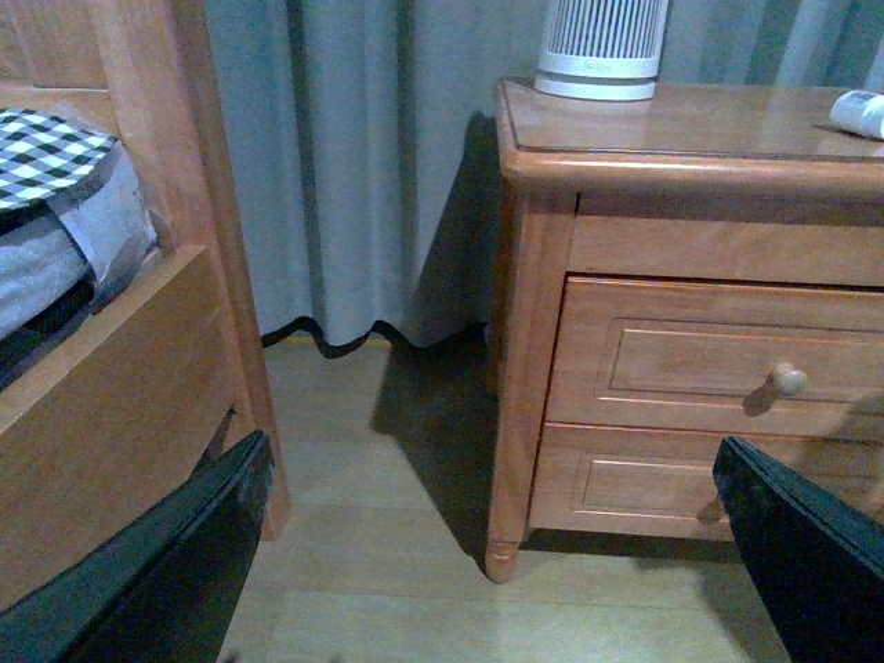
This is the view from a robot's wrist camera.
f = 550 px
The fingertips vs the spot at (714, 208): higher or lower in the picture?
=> lower
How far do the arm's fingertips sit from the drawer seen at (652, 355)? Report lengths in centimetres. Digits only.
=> 38.5
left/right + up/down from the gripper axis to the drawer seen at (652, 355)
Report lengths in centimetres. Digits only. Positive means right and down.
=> 16.4, 16.7
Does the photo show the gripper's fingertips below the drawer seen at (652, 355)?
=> yes
